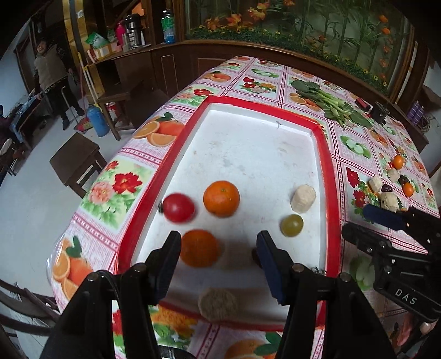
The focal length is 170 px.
1. How far is it from the stool at (74, 160) over to the tomato at (178, 207)?
Looks like 0.807 metres.
2. Give me the depth of the red-rimmed white tray at (323, 154).
Approximately 0.211 metres.
3. I'd like the distance from the camera to the stool at (74, 160).
Its depth is about 0.592 metres.
4. How far does the beige chunk at (303, 198) lie from the point of view of this shot?
It's about 0.163 metres away.
5. Camera-to-point (262, 67) range?
Looks like 0.441 metres.
6. Can you tell if point (131, 147) is closer to the camera than the tomato at (178, 207)?
No
